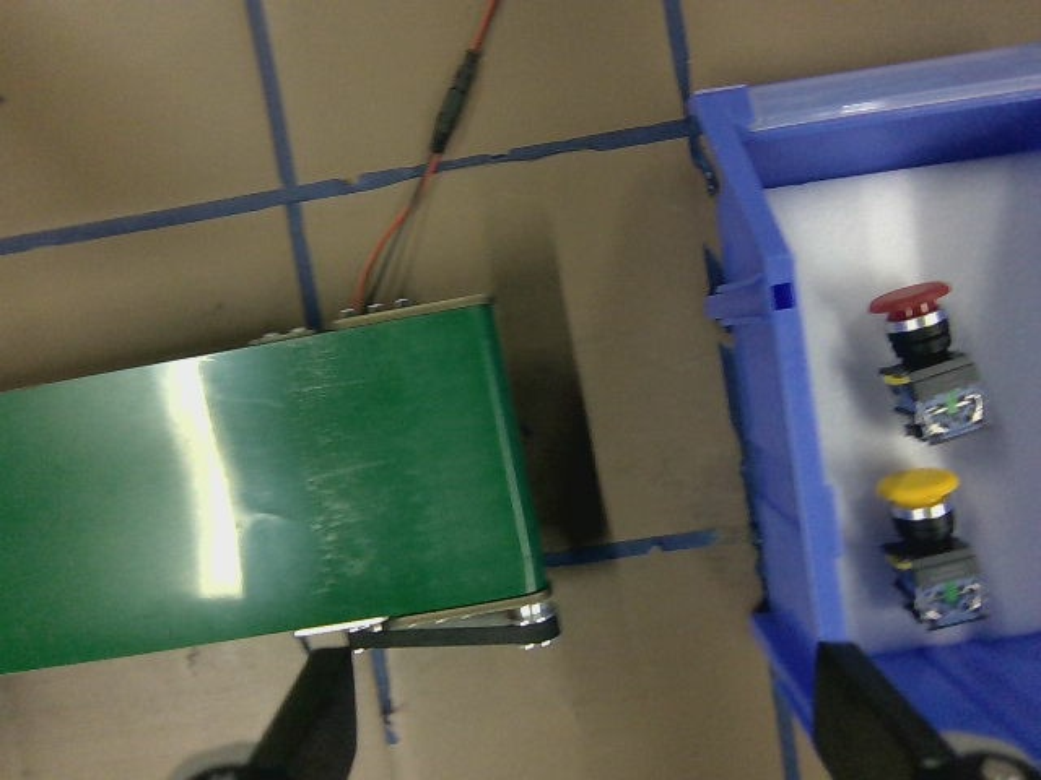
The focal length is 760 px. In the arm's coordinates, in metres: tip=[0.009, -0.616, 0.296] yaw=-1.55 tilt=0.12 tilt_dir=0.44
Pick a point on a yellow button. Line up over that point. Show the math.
Yellow button: pixel (916, 488)
Going straight down, the gripper lands at: (570, 485)
Offset right in the image ≈ 0.177 m
Offset up in the image ≈ 0.001 m
Image right, in the arm's axes = (cos(yaw), sin(yaw)) = (cos(-1.55), sin(-1.55)) = (0.021, -1.000)
Image up, in the arm's axes = (-sin(yaw), cos(yaw)) = (1.000, 0.021)
Move = offset right × image right + offset up × image up = 0.177 × (0.021, -1.000) + 0.001 × (1.000, 0.021) = (0.005, -0.177) m
New position = tip + move = (0.009, -0.616) + (0.005, -0.177) = (0.014, -0.793) m
Distance to move = √(0.005² + (-0.177)²) = 0.177 m
Lined up before moving (within 0.02 m)? 0.177 ≥ 0.02, so no
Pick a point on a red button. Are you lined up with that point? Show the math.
Red button: pixel (913, 301)
Going straight down, the gripper lands at: (570, 485)
Offset right in the image ≈ 0.172 m
Offset up in the image ≈ 0.095 m
Image right, in the arm's axes = (cos(yaw), sin(yaw)) = (cos(-1.55), sin(-1.55)) = (0.021, -1.000)
Image up, in the arm's axes = (-sin(yaw), cos(yaw)) = (1.000, 0.021)
Move = offset right × image right + offset up × image up = 0.172 × (0.021, -1.000) + 0.095 × (1.000, 0.021) = (0.099, -0.170) m
New position = tip + move = (0.009, -0.616) + (0.099, -0.170) = (0.108, -0.786) m
Distance to move = √(0.099² + (-0.170)²) = 0.197 m
Lined up (within 0.02 m)? 0.197 ≥ 0.02, so no
